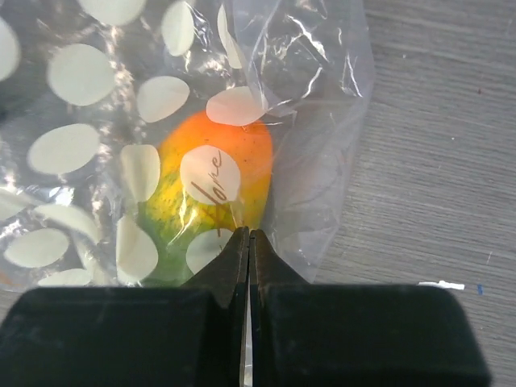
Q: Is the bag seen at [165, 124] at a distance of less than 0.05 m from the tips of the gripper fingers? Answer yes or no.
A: No
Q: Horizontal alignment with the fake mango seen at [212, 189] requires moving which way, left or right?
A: left
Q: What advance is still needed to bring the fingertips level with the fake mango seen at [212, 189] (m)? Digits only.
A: 0.022
